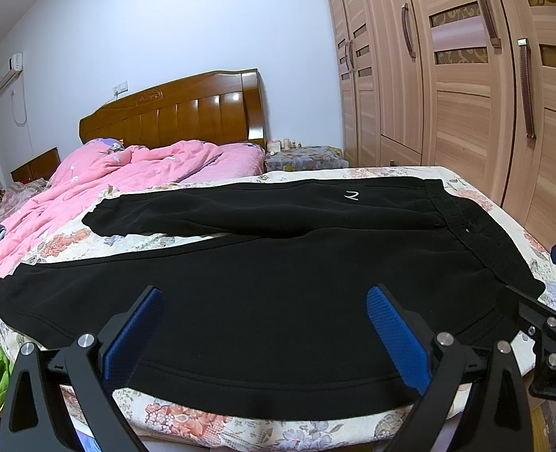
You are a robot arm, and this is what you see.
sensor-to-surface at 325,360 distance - 0.6 feet
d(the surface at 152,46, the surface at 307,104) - 4.6 feet
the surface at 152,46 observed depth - 4.7 feet
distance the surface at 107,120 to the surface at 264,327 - 7.5 feet
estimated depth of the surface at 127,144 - 5.5 feet
